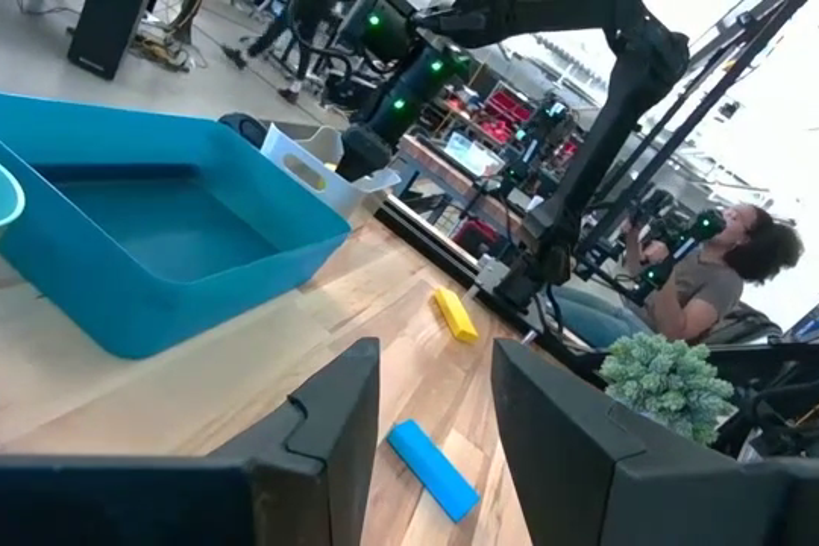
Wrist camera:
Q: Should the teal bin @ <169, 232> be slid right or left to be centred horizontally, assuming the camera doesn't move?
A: right
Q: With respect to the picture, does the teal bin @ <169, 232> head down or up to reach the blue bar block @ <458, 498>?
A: down
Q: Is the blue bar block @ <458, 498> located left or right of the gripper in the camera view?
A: right
